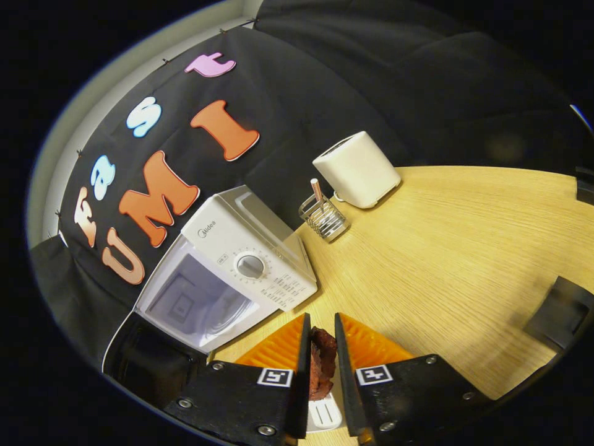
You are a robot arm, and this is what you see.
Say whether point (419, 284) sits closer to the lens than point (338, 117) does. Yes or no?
Yes

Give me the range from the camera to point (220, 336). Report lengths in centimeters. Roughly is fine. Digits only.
39

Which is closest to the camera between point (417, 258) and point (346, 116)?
point (417, 258)

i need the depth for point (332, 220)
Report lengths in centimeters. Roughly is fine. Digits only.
46

